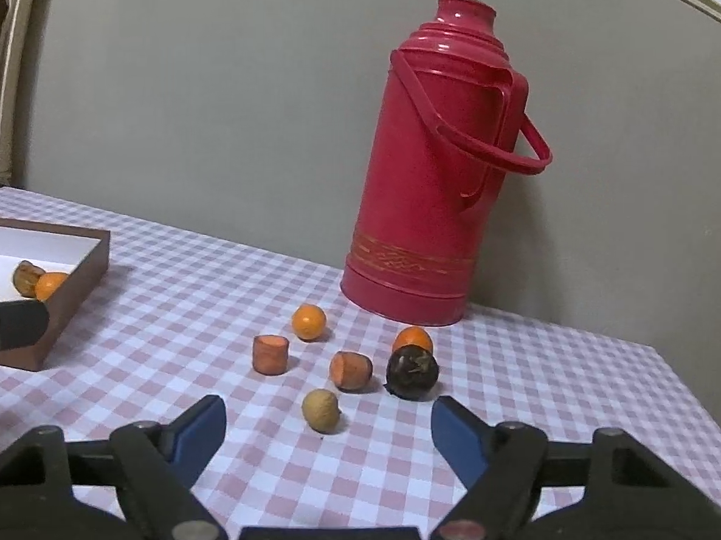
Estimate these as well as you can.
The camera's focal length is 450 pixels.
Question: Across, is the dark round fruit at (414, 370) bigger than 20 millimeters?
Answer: Yes

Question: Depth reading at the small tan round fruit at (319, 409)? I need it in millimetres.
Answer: 288 millimeters

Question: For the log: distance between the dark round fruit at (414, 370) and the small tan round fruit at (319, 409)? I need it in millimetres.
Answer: 91 millimeters

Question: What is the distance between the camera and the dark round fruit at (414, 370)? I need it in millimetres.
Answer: 342 millimeters

